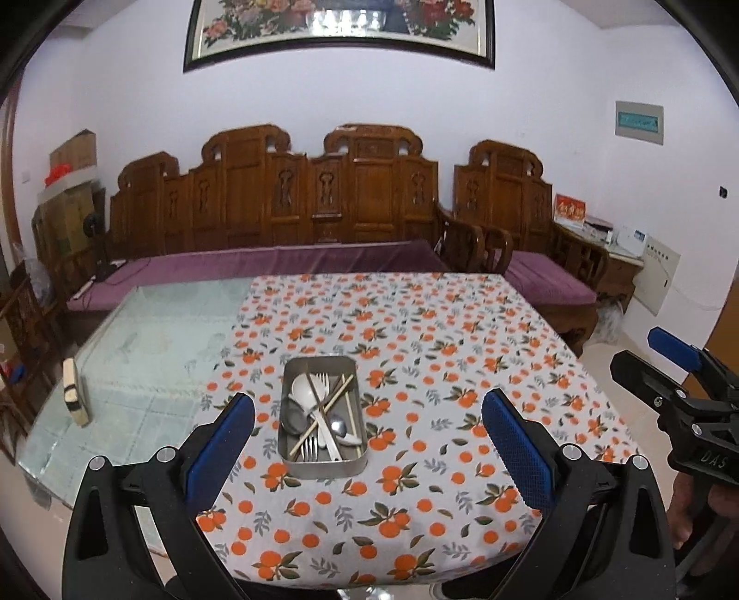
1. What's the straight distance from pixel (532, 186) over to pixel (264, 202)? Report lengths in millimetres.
roughly 1575 mm
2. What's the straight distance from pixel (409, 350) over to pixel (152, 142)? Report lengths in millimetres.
roughly 1882 mm
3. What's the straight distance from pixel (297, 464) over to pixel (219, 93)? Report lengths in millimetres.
roughly 1770 mm
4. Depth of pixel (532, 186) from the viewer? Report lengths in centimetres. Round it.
roughly 141 cm
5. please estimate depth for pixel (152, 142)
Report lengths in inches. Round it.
roughly 44 in
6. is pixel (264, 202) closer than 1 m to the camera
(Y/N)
N
